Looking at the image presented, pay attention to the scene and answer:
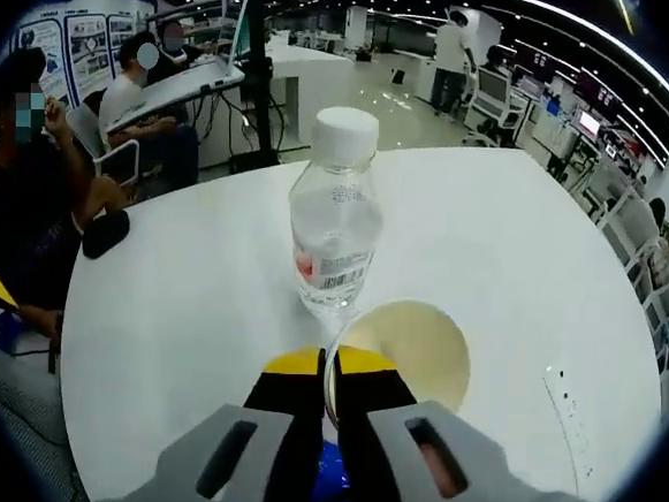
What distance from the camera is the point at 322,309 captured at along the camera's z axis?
0.207m

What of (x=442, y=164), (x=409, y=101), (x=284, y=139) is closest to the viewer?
(x=442, y=164)

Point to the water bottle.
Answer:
[333,220]

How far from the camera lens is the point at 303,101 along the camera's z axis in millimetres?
1498

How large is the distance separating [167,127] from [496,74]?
2799 millimetres

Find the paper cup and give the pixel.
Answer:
(404, 351)

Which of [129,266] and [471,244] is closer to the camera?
[129,266]

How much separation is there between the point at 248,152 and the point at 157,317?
5.533ft

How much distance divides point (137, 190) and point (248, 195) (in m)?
1.383

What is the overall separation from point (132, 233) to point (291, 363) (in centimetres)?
33.2

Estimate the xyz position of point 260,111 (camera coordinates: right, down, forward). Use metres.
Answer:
(-0.190, -0.364, 0.538)

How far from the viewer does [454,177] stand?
40.2 centimetres

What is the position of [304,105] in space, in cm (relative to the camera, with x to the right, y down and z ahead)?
(-21.1, -105.2, 152.4)

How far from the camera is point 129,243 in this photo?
252 mm

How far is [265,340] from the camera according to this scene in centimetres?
20.5

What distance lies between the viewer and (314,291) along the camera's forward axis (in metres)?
0.178

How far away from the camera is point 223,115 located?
1322 mm

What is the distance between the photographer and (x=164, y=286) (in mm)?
223

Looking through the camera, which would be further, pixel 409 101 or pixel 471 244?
pixel 409 101
